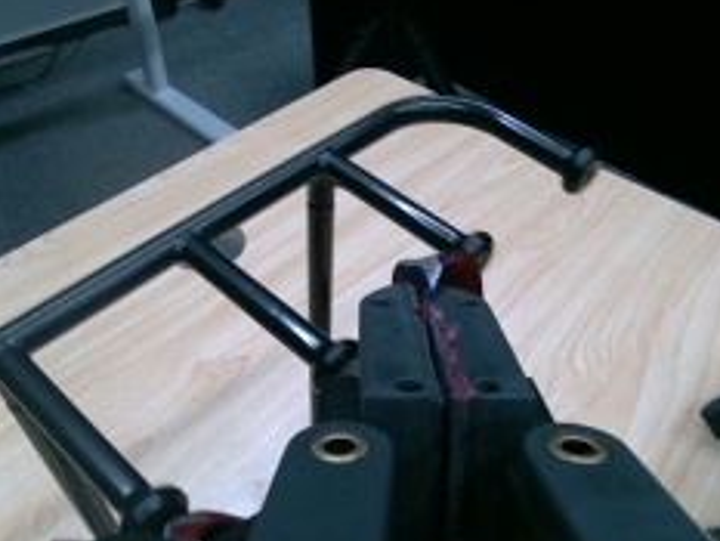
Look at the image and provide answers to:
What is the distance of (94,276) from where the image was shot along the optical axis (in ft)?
0.453

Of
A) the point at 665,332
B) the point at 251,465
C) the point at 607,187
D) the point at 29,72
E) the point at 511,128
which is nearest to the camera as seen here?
the point at 511,128

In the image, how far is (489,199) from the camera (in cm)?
46.5

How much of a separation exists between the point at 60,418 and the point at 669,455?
30.4 cm

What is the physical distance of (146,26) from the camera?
64.09 inches

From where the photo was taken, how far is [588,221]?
45.0cm

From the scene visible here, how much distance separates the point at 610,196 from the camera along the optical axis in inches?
18.44

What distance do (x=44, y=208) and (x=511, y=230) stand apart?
127.2 cm

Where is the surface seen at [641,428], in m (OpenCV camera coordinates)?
(0.142, 0.080, 0.335)

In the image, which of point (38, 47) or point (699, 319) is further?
point (38, 47)

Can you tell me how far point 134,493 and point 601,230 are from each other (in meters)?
0.407

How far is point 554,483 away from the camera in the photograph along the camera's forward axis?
65 mm

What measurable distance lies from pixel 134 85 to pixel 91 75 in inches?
6.44

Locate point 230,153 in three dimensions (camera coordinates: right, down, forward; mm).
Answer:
(-96, -86, 499)

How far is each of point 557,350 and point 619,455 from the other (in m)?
0.313

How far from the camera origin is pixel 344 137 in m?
0.176

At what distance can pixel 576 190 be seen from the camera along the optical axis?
0.581 ft

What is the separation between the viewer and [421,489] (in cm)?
8.0

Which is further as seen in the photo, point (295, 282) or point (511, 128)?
point (295, 282)

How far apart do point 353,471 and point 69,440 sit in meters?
0.052

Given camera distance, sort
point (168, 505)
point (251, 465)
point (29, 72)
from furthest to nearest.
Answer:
point (29, 72) → point (251, 465) → point (168, 505)

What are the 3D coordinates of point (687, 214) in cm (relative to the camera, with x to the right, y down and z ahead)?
(22.1, -3.7, 45.5)

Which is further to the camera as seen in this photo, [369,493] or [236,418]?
[236,418]
